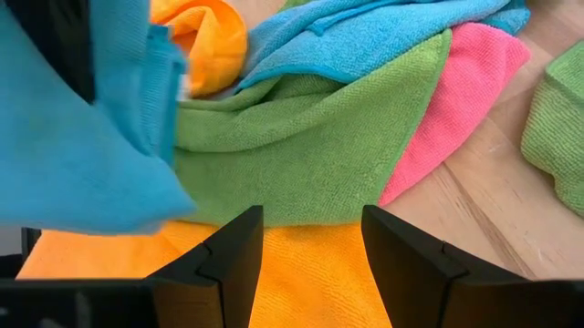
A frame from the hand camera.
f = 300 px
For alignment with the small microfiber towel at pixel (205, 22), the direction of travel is left.
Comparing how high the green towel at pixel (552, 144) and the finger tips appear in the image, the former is higher.
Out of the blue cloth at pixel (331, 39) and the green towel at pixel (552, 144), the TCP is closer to the blue cloth.
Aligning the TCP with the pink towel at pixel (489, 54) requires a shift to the right.
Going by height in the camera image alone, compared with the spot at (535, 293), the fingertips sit higher.
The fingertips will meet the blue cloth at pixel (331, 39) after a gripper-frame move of 0.02 m to the right, 0.07 m up and 0.13 m forward.
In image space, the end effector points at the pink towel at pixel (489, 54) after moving up.
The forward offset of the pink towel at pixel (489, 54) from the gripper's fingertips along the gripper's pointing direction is 0.11 m.
